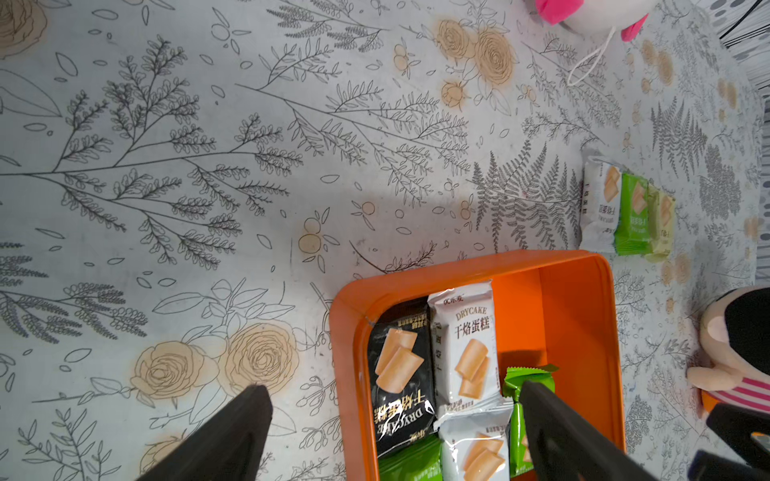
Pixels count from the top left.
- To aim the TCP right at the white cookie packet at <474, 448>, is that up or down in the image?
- Camera frame says down.
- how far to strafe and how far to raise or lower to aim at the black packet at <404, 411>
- Move the gripper 0.8 centimeters right and 5.6 centimeters down.
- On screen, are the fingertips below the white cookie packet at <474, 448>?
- No.
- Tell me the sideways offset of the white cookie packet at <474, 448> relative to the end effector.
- That's 5.2 centimeters right.
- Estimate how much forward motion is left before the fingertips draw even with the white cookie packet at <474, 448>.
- 3.3 centimeters ahead.
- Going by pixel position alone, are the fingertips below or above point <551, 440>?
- The fingertips appear above point <551, 440> in the shot.
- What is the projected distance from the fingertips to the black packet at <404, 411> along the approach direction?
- Estimated 3.0 centimeters.
